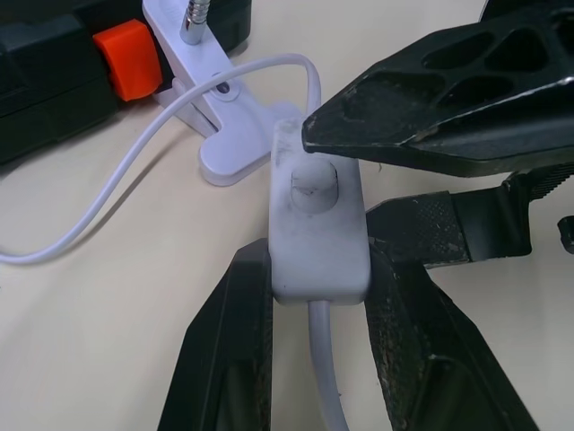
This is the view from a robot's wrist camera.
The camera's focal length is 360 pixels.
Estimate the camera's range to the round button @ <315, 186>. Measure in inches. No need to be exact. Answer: It's roughly 3 in from the lens.
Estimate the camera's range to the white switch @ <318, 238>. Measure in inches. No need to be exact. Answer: It's roughly 3 in from the lens.
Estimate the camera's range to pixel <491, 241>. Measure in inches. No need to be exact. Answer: It's roughly 5 in from the lens.
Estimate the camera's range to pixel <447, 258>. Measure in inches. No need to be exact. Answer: It's roughly 5 in from the lens.
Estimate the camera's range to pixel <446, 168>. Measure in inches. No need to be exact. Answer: It's roughly 3 in from the lens.
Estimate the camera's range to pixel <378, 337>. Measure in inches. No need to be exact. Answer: It's roughly 3 in from the lens.
